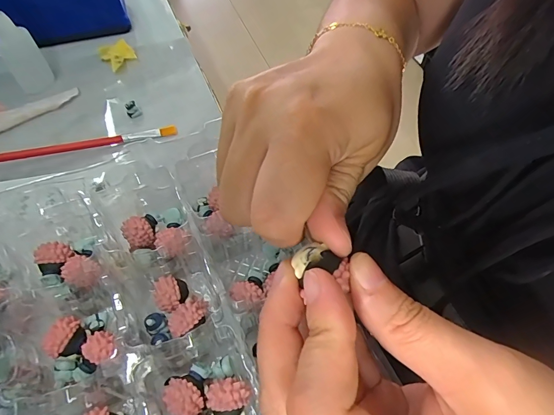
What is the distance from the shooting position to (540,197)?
0.13m

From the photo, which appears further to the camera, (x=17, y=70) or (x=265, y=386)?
(x=17, y=70)

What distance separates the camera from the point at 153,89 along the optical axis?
352 mm

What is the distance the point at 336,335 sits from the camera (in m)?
0.09

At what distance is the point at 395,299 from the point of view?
0.11 metres

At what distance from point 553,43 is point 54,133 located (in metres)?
0.35

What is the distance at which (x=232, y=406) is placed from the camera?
165 mm

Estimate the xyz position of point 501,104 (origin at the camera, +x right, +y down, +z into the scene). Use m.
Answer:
(0.088, -0.040, 0.140)

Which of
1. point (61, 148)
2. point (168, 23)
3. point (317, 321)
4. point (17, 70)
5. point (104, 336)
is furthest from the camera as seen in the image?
point (168, 23)

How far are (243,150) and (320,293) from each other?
0.06 meters

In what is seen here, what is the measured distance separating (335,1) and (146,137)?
0.627 ft

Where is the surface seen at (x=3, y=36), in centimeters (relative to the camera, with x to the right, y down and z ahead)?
(-23.7, -14.7, 30.9)

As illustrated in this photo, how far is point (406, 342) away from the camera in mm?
104

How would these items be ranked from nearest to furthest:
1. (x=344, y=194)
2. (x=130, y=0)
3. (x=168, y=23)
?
(x=344, y=194) < (x=130, y=0) < (x=168, y=23)

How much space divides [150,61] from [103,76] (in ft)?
0.17

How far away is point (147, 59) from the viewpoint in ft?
1.25

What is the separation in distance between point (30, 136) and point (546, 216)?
364 millimetres

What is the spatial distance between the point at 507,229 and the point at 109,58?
387mm

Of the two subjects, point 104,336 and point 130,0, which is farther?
point 130,0

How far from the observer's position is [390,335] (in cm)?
10.6

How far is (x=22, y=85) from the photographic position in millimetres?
341

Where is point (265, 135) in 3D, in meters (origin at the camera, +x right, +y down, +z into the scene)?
(-0.004, -0.025, 0.126)

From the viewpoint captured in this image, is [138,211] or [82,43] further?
[82,43]
